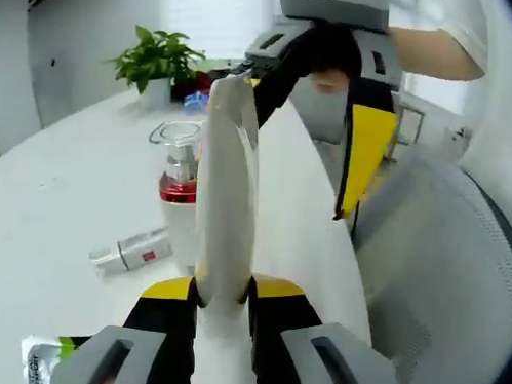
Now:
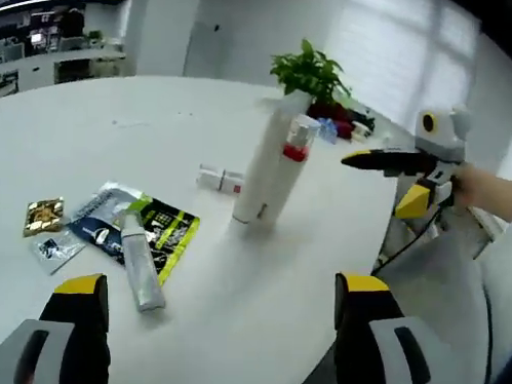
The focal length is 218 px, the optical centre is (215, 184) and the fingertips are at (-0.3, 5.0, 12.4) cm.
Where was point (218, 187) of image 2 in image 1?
[125, 268]
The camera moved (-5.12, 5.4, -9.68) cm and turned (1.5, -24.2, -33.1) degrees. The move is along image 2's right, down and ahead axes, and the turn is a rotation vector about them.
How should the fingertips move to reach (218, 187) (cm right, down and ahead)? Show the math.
Match in image 1: (125, 268)
Lens distortion: large, but it has little effect on this depth
With the camera's turn undone = (125, 268) rotated by (-1.5, 24.2, 33.1) degrees = (188, 233)
Parallax in y = 233 - 187 = 46 px
Pixels from centre = 233 - 184 = 49 px
Depth = (focal length * move down - pixels from centre * move ahead) / parallax = (218 * 5.4 - 49 * (-9.68)) / 46 = (1177.2 - (-474.32)) / 46 = 1651.52 / 46 = 35.9 cm
Right of the camera = (x - centre x) * depth / focal length = (218 - 215) * 35.9 / 218 = 0.5 cm
Down from the camera = (y - centre y) * depth / focal length = (187 - 184) * 35.9 / 218 = 0.5 cm
From the fingertips = (right, down, depth) - fingertips = (0.5, 0.5, 35.9) - (-0.3, 5.0, 12.4) = (0.8, -4.5, 23.5) cm
Would the fingertips close on that exact spot? no
